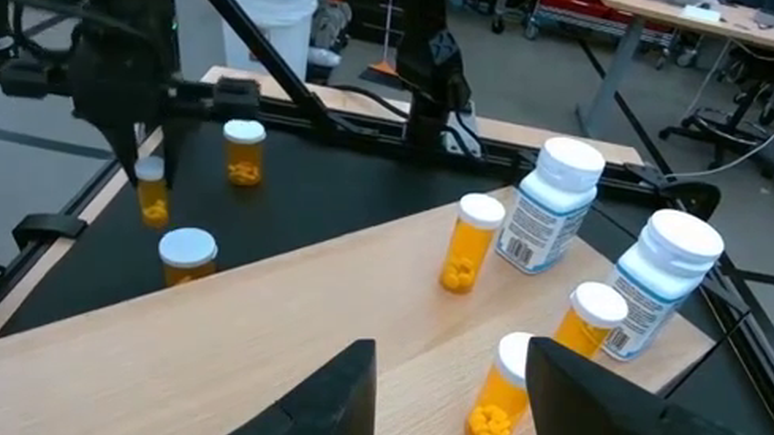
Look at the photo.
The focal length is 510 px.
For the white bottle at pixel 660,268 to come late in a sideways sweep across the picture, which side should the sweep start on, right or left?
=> Left
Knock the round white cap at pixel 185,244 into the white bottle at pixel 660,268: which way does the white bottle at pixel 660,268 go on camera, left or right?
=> Right
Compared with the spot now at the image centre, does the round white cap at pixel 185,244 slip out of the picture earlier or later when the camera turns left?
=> Later
